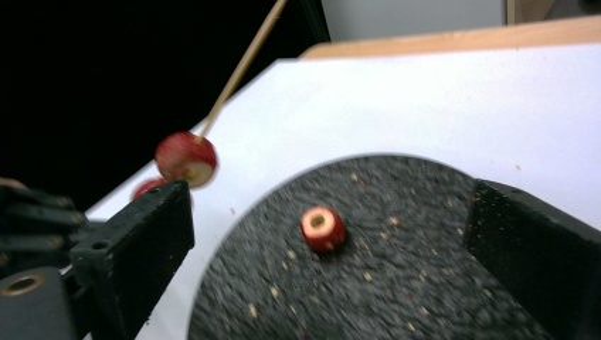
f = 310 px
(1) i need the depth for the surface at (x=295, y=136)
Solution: That's 370 millimetres.
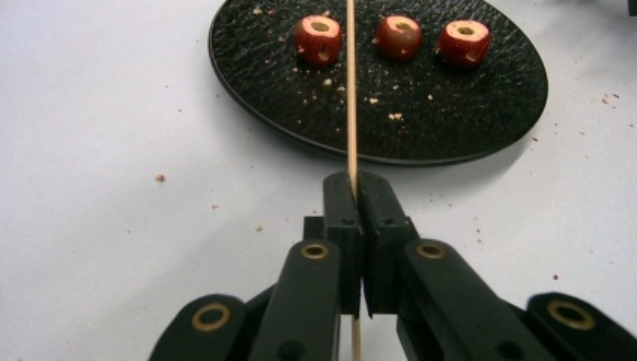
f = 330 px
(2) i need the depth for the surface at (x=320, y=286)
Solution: That's 60 millimetres.
